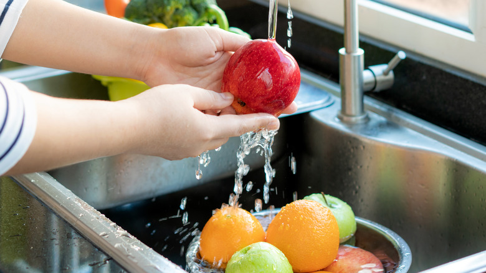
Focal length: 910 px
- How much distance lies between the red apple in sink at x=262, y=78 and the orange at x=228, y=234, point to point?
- It's about 16.2 cm.
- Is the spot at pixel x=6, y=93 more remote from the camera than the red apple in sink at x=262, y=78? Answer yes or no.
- no
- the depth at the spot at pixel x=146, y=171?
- I'd estimate 113.1 cm.
